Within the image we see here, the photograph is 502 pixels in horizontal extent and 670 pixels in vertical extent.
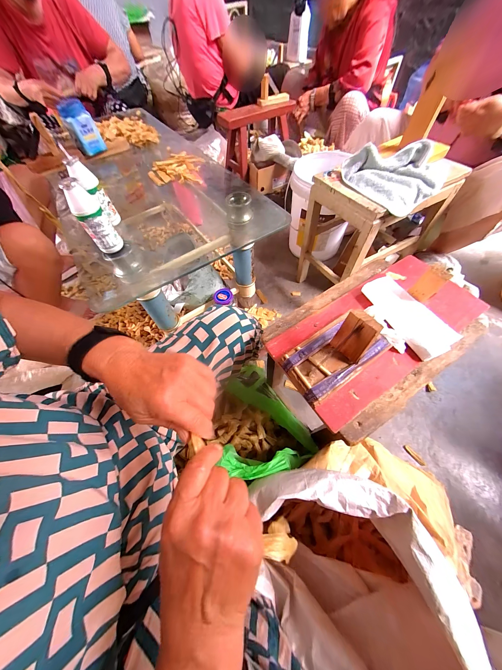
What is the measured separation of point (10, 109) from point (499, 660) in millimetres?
2983

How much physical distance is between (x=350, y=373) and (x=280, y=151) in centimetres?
117.4

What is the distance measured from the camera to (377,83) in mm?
1016

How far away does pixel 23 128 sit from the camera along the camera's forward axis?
142.9cm

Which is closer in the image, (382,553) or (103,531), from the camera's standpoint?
(103,531)

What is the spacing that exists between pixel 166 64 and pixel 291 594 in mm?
2376

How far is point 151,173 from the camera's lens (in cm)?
65.3

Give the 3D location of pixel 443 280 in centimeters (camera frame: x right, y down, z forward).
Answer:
(30.1, -8.4, 33.4)

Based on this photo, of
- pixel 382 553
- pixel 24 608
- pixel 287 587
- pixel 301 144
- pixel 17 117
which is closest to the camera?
pixel 24 608

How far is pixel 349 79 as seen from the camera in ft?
3.035

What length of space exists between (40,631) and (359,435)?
35.2 cm

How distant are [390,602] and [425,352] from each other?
0.394m

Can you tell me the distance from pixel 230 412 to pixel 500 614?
2.428 feet

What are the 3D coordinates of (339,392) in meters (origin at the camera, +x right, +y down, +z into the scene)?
(0.133, 0.087, 0.323)

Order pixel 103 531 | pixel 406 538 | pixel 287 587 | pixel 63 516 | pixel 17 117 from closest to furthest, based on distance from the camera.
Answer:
pixel 63 516
pixel 103 531
pixel 406 538
pixel 287 587
pixel 17 117

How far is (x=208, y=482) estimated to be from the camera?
7.39 inches

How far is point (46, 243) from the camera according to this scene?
2.149ft

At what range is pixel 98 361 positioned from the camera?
232 millimetres

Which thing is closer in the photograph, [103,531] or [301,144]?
[103,531]

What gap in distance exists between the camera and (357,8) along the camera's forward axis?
86.1 cm

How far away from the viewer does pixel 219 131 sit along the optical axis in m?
1.457

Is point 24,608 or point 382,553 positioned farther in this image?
point 382,553

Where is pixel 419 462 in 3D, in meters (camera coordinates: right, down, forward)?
(0.498, 0.376, 0.632)
